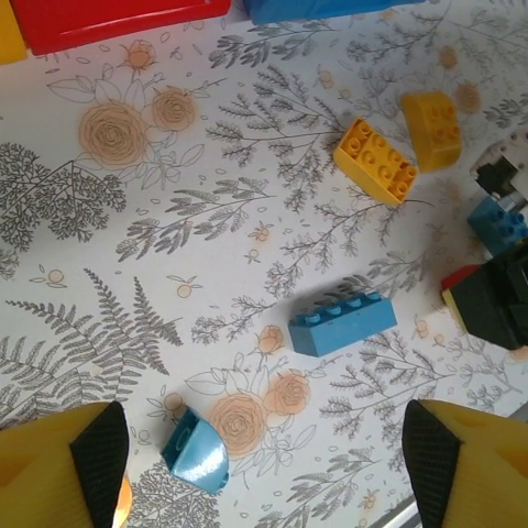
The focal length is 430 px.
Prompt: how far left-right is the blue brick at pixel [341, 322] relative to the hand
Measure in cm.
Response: Approximately 5.1 cm right.

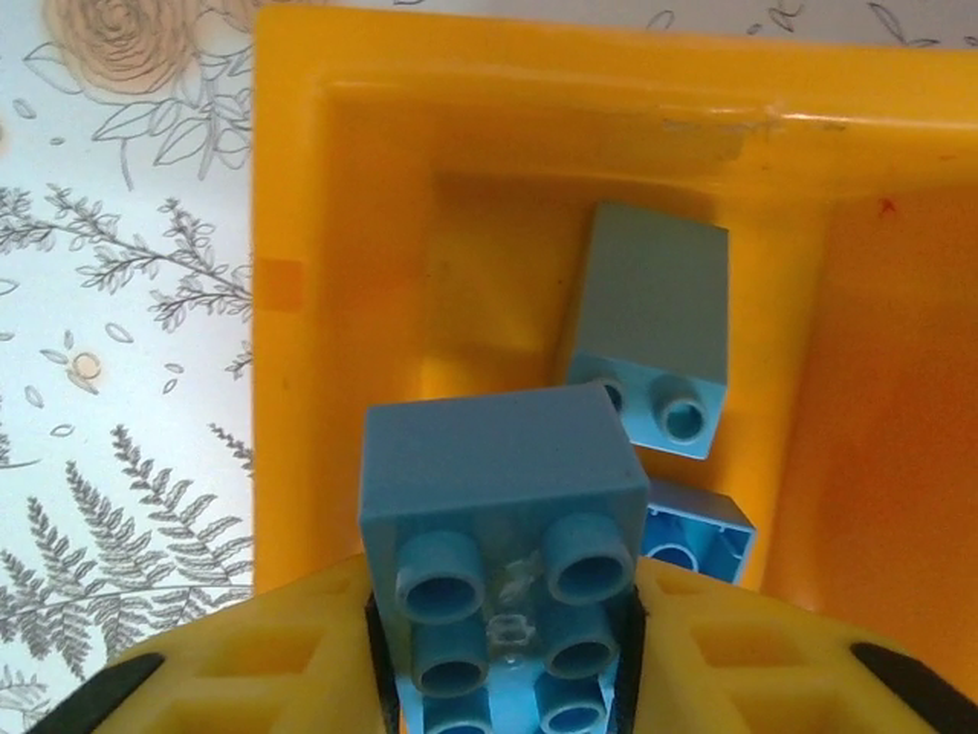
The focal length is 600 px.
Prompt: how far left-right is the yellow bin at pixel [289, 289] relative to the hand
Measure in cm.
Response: Approximately 2.9 cm left.

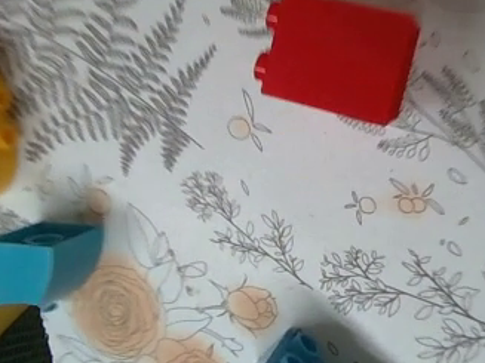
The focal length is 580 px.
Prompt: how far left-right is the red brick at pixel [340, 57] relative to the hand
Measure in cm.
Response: Approximately 2.1 cm right.

